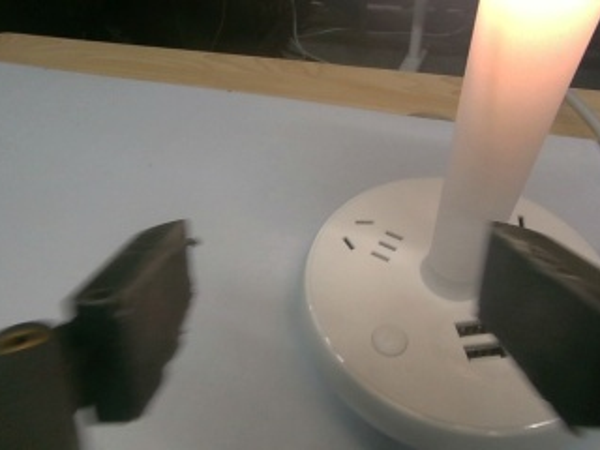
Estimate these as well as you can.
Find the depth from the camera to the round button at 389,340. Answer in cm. approx. 14.2 cm
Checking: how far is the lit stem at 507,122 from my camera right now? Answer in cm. approx. 9.8 cm
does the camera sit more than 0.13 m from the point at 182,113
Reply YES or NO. YES
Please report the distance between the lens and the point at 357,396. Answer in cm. approx. 13.8 cm
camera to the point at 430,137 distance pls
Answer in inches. approx. 10.4 in
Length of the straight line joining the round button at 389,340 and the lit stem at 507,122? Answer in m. approx. 0.081 m
